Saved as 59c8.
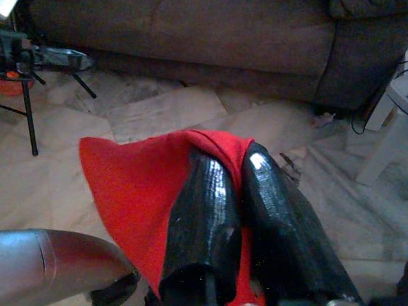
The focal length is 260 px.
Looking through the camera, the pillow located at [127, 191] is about 12.9 cm away.
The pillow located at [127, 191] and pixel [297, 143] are 98.0 cm apart.
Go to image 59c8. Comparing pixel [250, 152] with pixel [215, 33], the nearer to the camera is pixel [250, 152].
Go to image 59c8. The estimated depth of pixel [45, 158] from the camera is 110.6 cm.
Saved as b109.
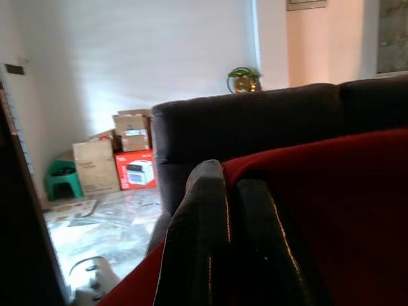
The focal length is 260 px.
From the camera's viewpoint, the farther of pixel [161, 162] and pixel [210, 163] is pixel [161, 162].
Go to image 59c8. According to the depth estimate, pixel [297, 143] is 102.0 cm from the camera.
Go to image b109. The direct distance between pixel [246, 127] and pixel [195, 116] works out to 17.4 cm.
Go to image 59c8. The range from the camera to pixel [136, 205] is 12.5 cm.
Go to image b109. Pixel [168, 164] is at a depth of 88.0 cm.
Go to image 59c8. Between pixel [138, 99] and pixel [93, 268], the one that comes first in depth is pixel [93, 268].
